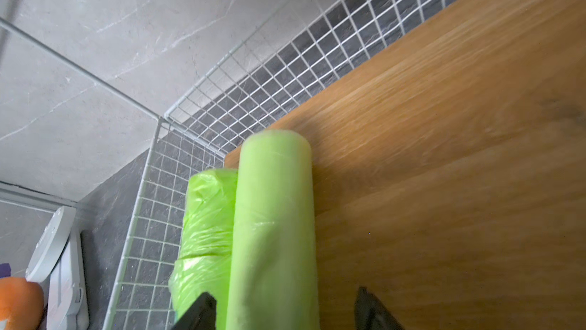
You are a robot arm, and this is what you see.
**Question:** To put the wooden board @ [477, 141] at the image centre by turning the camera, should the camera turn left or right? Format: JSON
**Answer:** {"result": "right"}

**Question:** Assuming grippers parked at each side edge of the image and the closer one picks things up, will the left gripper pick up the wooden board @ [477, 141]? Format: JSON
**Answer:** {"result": "no"}

